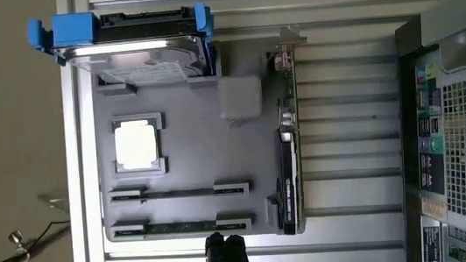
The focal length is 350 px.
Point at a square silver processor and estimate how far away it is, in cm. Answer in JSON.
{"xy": [137, 149], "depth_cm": 35.4}
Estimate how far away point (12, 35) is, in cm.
126.9
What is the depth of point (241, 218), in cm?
34.6
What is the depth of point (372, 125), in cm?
36.2
